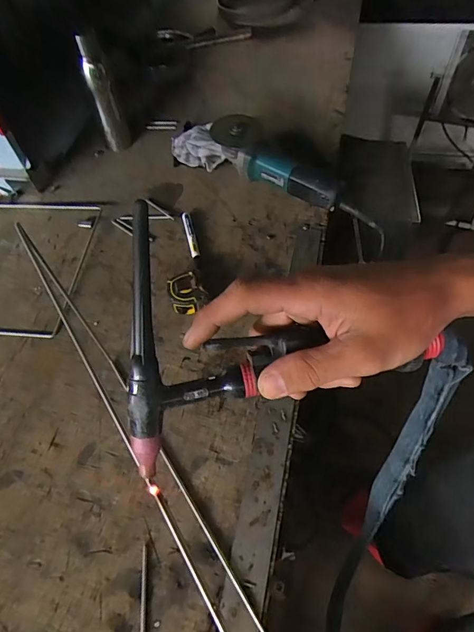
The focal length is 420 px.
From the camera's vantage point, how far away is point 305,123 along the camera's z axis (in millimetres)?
1038

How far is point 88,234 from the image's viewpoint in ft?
2.649

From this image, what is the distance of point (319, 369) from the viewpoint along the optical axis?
23.3cm

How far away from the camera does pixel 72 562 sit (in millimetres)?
510

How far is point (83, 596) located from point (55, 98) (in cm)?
86.5

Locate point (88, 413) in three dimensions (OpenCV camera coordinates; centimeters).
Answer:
(-21.6, 14.3, 60.7)

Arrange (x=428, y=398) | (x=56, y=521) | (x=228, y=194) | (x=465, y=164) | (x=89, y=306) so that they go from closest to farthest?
(x=428, y=398) < (x=56, y=521) < (x=89, y=306) < (x=228, y=194) < (x=465, y=164)

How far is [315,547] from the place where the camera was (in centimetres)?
115.2

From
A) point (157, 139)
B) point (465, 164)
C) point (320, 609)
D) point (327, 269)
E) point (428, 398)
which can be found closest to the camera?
point (327, 269)

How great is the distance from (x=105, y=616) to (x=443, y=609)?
979mm

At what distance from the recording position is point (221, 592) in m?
0.482

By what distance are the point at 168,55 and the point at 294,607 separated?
143.8 centimetres

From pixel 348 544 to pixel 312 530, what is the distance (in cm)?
10.2

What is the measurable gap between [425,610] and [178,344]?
3.276 ft

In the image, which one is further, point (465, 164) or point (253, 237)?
point (465, 164)

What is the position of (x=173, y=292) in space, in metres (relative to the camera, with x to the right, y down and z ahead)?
(-0.104, -0.039, 0.684)

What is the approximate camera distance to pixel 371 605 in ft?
3.577

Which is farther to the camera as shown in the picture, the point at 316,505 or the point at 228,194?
the point at 316,505

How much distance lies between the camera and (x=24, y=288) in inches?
29.22

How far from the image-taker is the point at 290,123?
40.89 inches

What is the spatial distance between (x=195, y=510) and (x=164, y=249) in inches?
17.89

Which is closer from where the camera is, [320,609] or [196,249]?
[196,249]

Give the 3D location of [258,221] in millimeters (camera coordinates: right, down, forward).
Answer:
(41, -182, 805)
